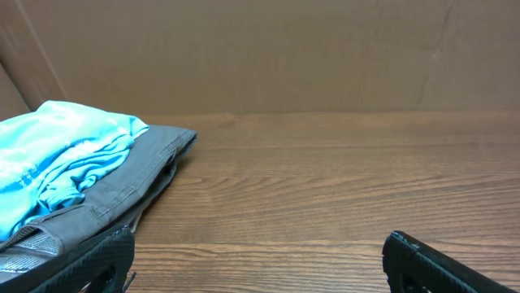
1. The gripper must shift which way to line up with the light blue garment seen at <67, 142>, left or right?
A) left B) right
A
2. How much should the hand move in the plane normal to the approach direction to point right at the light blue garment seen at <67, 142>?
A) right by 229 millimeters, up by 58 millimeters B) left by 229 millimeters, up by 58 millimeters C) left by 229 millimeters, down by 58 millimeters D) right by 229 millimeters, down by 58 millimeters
C
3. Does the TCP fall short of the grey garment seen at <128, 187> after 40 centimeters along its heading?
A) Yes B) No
B
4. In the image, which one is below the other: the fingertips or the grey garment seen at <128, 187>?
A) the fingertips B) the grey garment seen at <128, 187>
A
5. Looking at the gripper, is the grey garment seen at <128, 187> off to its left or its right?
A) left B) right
A
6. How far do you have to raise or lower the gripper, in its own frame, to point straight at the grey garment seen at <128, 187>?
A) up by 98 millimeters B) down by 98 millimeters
B
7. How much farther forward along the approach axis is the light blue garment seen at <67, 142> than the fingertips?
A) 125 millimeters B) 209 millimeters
B
